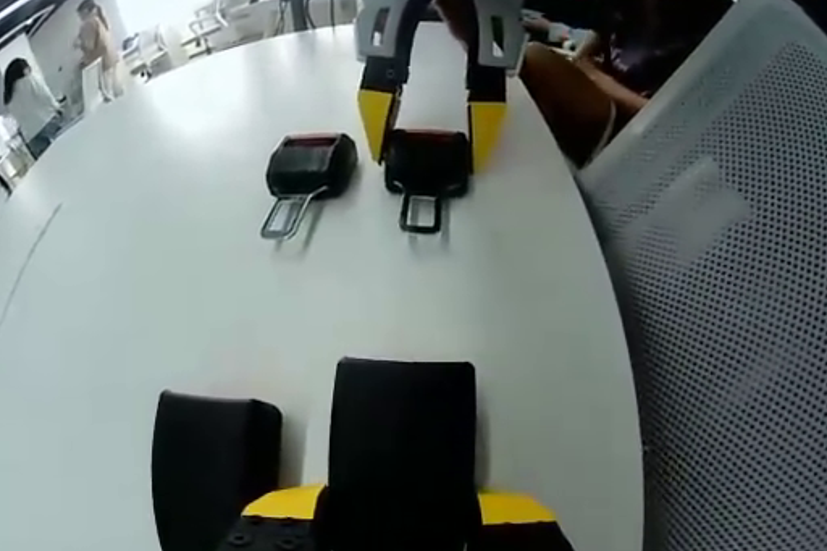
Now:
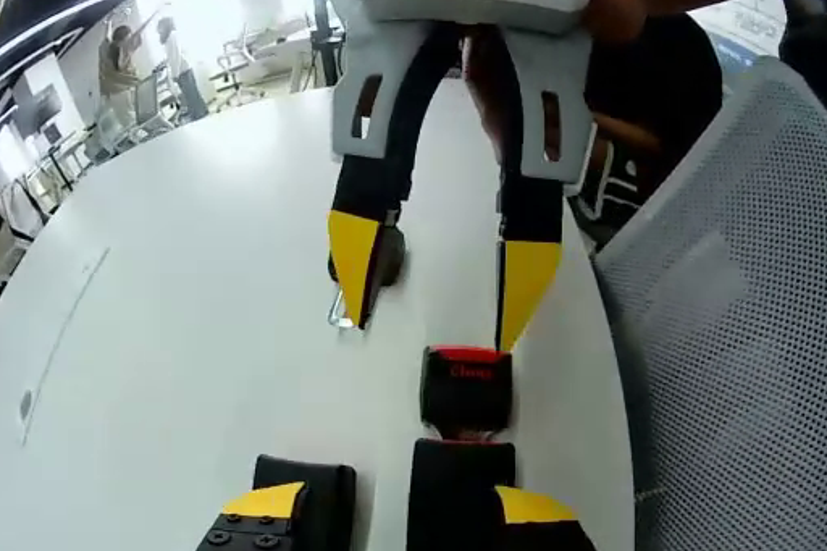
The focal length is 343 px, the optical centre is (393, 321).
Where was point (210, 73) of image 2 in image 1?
[182, 39]
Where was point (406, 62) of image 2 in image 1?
moved
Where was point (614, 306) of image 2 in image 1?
[601, 229]
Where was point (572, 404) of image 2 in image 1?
[559, 330]
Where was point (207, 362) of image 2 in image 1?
[137, 294]
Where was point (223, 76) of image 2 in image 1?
[195, 41]
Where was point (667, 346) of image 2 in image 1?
[668, 269]
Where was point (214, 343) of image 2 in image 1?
[145, 273]
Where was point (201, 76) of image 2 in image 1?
[172, 43]
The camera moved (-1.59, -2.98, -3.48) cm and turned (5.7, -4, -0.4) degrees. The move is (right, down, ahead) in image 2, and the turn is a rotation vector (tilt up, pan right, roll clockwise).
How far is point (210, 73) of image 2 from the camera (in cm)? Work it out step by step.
In image 1: (182, 39)
Lens distortion: too large to triangulate
Depth by eye ≈ 260.4 cm
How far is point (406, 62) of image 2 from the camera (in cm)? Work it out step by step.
In image 1: it moved, so can't triangulate
Depth by eye ≈ 9.9 cm
